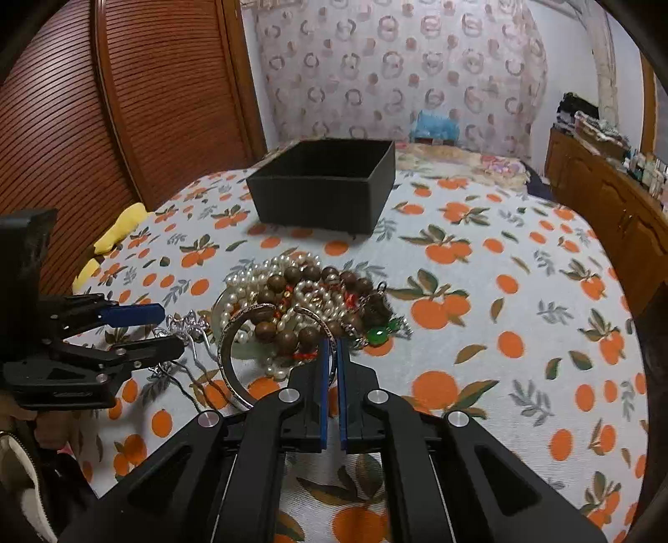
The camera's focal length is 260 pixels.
Which is nearer to us in this shot, point [363, 91] or point [489, 304]? Point [489, 304] is nearer the lens.
Estimate how far from the lens point [509, 103] is. That's 120.7 cm.
farther from camera: point [197, 214] than point [252, 144]? No
Give me the range from the camera to point [467, 374]. The camera is 13.2 cm from point [467, 374].
What distance separates point [449, 383] from the camera? Estimated at 13.1 cm.
Find the distance between point [489, 304] and point [509, 103]. Best guess: 205.9 cm.
